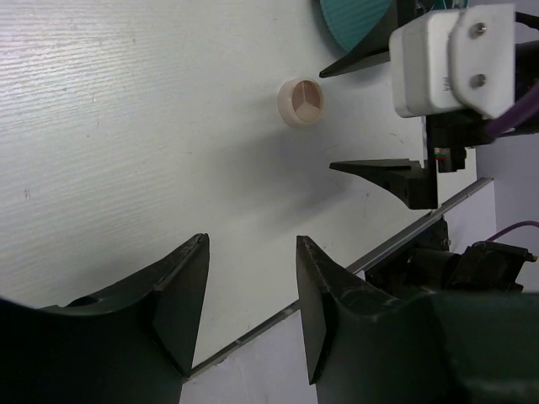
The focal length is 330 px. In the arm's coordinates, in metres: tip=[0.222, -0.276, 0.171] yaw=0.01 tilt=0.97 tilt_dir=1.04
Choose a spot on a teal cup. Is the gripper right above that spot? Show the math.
Teal cup: pixel (354, 21)
Spot straight below the gripper: (145, 211)
Gap right in the image: about 0.183 m
Gap up in the image: about 0.176 m
Image right, in the arm's axes = (cos(yaw), sin(yaw)) = (cos(0.01), sin(0.01)) = (1.000, 0.010)
Image up, in the arm's axes = (-sin(yaw), cos(yaw)) = (-0.010, 1.000)
Move = gap right * image right + gap up * image up = 0.183 * (1.000, 0.010) + 0.176 * (-0.010, 1.000) = (0.181, 0.178) m
New position = tip + move = (0.222, -0.276) + (0.181, 0.178) = (0.403, -0.098) m
Length of the move = sqrt(0.181^2 + 0.178^2) = 0.254 m
Lined up (within 0.02 m)? 0.254 >= 0.02, so no
